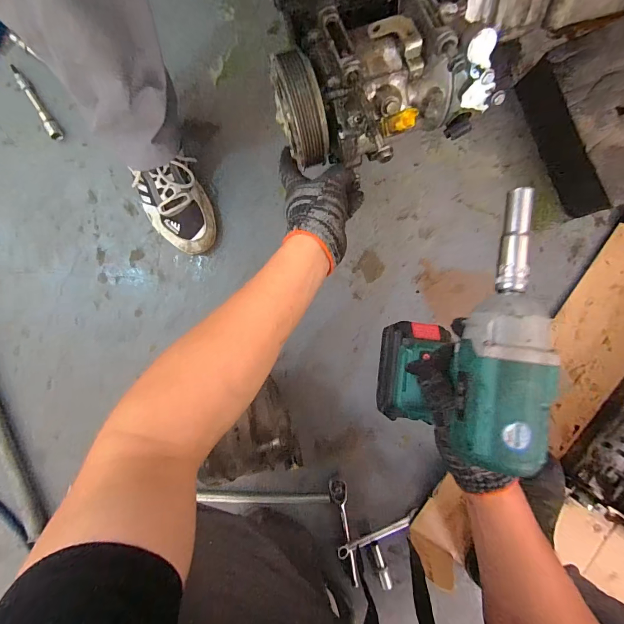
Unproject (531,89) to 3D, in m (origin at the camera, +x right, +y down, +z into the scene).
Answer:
(0.375, -0.379, 0.612)

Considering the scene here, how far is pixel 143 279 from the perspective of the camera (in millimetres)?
621

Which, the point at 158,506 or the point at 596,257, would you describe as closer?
the point at 158,506

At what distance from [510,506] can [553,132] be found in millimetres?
603

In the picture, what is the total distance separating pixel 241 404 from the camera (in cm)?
33.0

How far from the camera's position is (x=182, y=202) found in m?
0.569

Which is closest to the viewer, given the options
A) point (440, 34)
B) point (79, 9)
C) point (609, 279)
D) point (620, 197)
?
point (440, 34)

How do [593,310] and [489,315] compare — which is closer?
[489,315]

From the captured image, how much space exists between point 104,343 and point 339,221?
480mm

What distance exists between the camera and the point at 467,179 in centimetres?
63.6

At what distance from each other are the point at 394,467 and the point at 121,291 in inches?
22.23

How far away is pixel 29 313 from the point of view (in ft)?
2.015

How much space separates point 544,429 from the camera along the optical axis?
244 millimetres

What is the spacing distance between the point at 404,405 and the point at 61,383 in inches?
22.56

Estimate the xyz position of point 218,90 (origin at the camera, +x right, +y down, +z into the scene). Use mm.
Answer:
(-162, -382, 621)

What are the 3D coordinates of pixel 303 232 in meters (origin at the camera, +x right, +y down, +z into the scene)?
(-0.009, -0.080, 0.364)

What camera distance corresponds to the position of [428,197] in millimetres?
626

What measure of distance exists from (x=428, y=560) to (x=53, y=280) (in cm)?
79.2

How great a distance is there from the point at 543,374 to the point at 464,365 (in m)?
0.050

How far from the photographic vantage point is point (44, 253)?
61.9 centimetres

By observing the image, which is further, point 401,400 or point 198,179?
point 198,179

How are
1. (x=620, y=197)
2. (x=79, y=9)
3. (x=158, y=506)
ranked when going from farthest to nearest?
(x=620, y=197) → (x=79, y=9) → (x=158, y=506)

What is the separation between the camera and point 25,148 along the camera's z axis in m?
0.610
